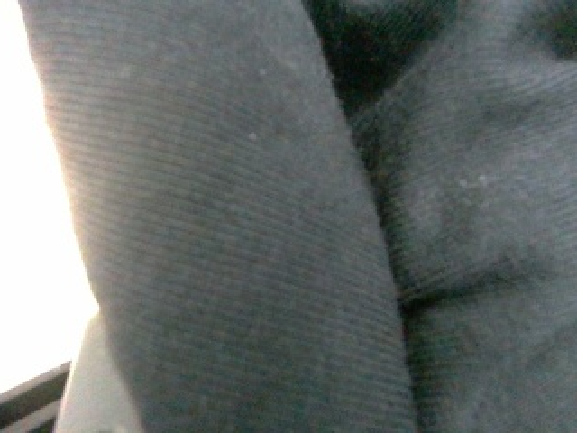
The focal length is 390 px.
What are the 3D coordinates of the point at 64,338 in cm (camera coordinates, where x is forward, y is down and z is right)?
(22.3, 6.9, -12.7)

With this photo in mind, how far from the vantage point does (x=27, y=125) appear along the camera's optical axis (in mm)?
302

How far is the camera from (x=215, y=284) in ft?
0.147

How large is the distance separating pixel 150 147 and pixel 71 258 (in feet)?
0.791

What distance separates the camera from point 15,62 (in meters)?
0.337

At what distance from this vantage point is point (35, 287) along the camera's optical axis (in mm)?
236

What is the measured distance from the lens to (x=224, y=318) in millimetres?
45

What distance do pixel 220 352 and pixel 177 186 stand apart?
1.9cm

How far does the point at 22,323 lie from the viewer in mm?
224

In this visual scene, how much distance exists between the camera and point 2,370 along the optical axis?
21.0 centimetres

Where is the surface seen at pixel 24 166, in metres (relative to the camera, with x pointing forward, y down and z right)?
(0.281, -0.035, -0.188)

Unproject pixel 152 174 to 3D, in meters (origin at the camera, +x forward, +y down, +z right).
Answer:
(0.044, -0.005, -0.015)

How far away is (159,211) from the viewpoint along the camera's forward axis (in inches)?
1.76

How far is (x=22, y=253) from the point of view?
0.246 m
